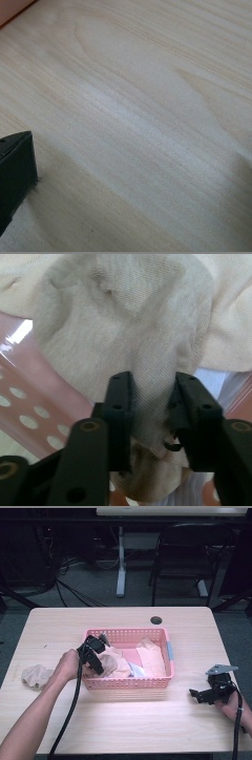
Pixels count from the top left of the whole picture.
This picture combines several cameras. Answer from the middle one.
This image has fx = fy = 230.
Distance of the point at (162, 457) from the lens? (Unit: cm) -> Approximately 8 cm
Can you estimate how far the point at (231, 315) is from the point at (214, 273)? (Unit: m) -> Approximately 0.02 m
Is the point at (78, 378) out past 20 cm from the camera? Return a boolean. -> False
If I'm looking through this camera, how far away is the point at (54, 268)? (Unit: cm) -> Approximately 12 cm
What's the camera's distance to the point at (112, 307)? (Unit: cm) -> Approximately 11 cm
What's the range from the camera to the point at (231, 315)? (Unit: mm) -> Approximately 112 mm
